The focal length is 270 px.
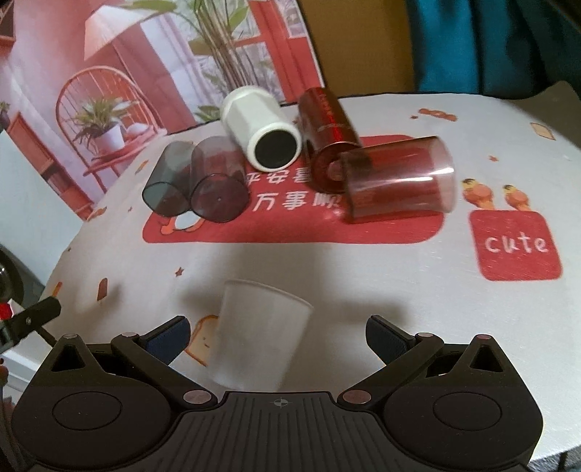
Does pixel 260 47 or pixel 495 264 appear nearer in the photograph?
pixel 495 264

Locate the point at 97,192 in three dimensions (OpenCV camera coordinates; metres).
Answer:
(-0.765, -0.253, 0.932)

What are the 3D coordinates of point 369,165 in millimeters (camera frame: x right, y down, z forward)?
(69, -67, 192)

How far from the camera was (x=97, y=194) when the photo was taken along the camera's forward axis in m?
0.936

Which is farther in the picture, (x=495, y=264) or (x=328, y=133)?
(x=328, y=133)

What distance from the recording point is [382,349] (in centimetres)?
10.8

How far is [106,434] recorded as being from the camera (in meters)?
0.036

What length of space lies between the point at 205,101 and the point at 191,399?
30.42 inches

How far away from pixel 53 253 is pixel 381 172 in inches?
56.49

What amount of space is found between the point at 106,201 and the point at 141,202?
0.500ft

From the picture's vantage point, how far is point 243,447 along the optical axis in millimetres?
41

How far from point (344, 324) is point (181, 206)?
0.246m

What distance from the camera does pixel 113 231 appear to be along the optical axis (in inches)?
15.17

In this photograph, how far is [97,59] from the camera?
48.7 centimetres

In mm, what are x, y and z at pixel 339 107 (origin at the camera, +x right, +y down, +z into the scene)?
(71, -174, 284)

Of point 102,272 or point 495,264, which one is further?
point 102,272

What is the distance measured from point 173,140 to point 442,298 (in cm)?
58.3

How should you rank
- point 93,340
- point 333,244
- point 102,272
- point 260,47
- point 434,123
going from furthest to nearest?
point 260,47 > point 102,272 > point 434,123 > point 93,340 > point 333,244

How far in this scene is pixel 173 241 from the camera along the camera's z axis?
1.021ft

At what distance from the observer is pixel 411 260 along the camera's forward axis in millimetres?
200

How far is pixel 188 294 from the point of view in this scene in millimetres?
253

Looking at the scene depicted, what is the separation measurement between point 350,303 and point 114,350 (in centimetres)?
16.5

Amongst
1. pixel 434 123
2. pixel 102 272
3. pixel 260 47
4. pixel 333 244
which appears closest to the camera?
pixel 333 244
